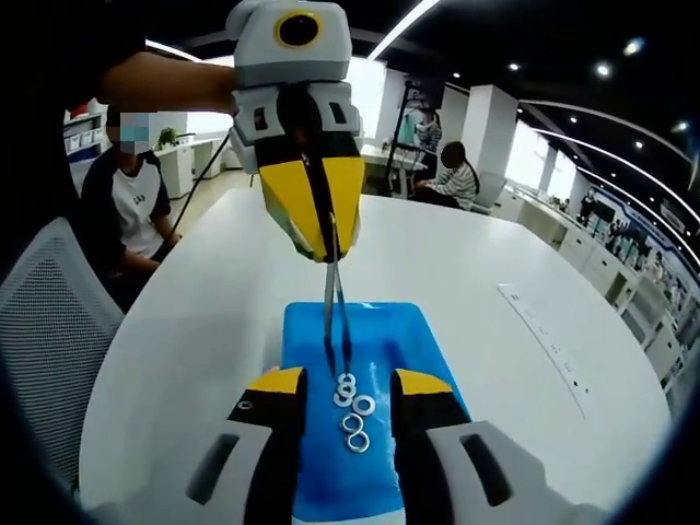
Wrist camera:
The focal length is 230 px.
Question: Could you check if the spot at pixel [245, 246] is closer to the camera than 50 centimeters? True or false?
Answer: true

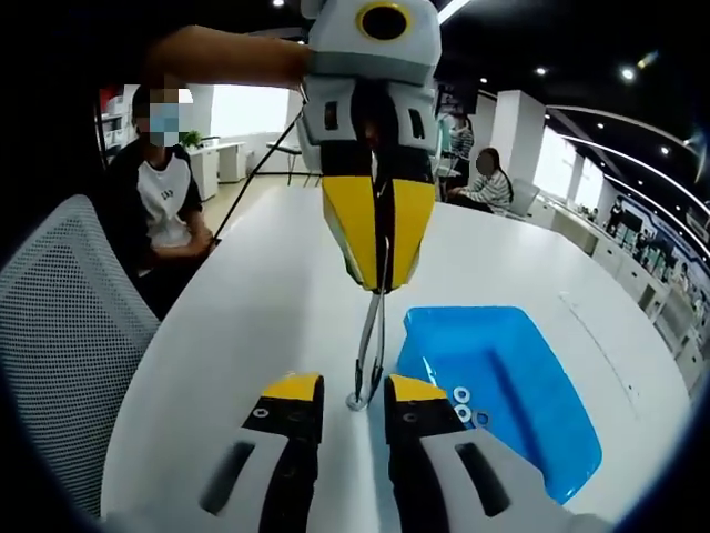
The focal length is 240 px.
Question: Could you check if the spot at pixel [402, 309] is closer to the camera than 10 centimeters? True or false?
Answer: false

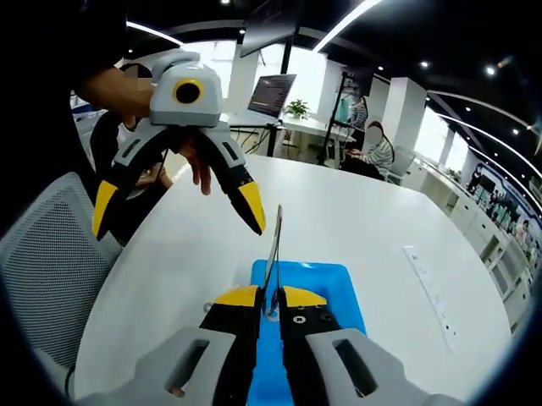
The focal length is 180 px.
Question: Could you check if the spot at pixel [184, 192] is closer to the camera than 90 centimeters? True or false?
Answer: true

